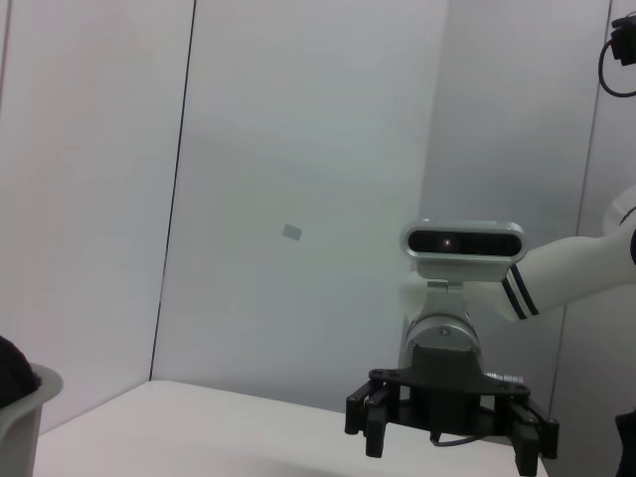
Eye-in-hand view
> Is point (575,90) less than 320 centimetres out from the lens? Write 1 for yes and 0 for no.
1
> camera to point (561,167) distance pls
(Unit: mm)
The camera is 1374 millimetres from point (561,167).
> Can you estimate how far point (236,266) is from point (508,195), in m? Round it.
0.75 metres or so.
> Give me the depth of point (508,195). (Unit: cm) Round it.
The depth is 139 centimetres.
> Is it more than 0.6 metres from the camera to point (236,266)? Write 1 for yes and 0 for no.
1
